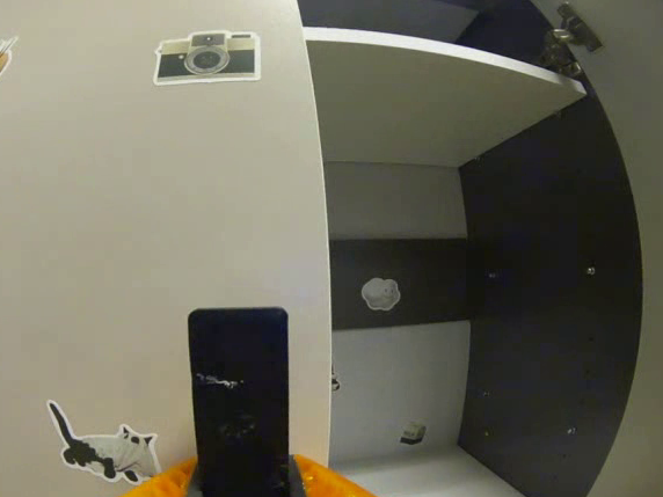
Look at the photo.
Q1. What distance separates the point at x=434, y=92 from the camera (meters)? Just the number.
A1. 0.287

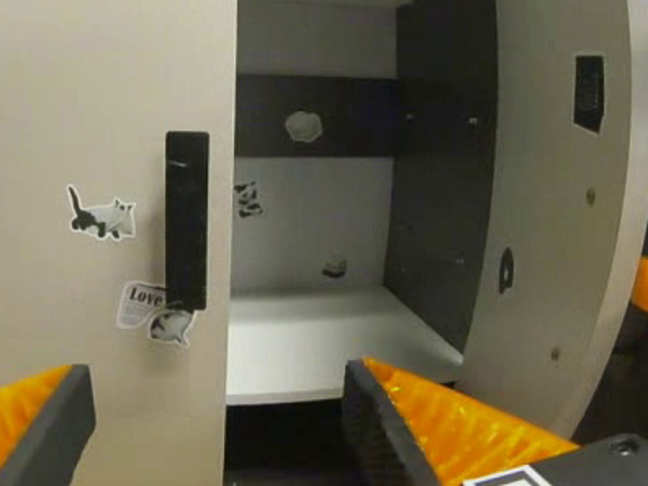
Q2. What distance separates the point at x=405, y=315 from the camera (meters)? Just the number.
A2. 0.695

